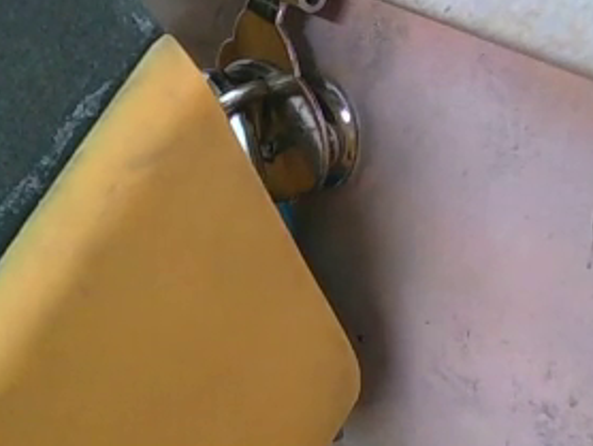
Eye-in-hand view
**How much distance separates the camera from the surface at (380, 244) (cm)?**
I'd estimate 9.2 cm.

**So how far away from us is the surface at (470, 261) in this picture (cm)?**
8.3 cm from the camera.

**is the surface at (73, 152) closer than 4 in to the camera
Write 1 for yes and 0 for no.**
1

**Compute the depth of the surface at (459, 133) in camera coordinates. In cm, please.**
8.2 cm or so.

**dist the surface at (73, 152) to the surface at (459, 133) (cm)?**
I get 3.7 cm.

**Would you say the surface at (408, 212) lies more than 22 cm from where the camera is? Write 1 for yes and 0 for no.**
0

